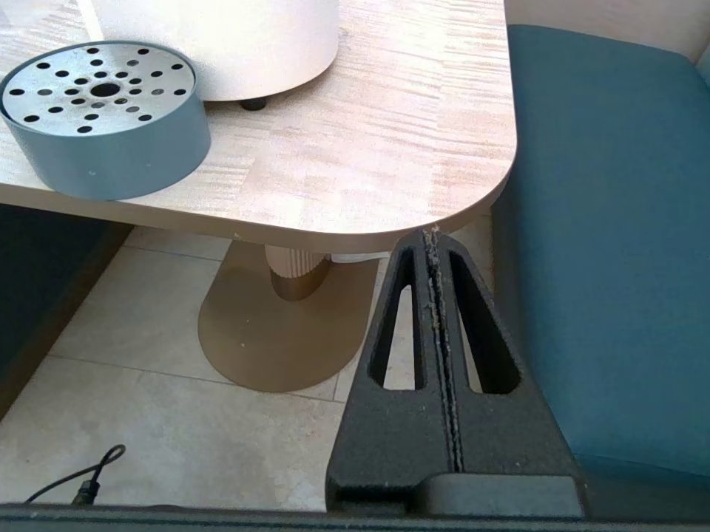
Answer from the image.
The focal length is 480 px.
Distance between the blue bench seat at <648, 258> and the tiled floor at <153, 414> please
A. 95.3 centimetres B. 57.5 centimetres C. 34.6 centimetres
A
Is the surface at <661, 158> farther from the camera than the blue bench seat at <648, 258>?
A. No B. Yes
B
Is the tiled floor at <153, 414> in front of the surface at <268, 57>, as seen from the camera?
A. Yes B. No
B
what depth is the surface at <325, 176> at
A. 35.3 centimetres B. 9.6 centimetres C. 14.9 centimetres D. 22.9 centimetres
A
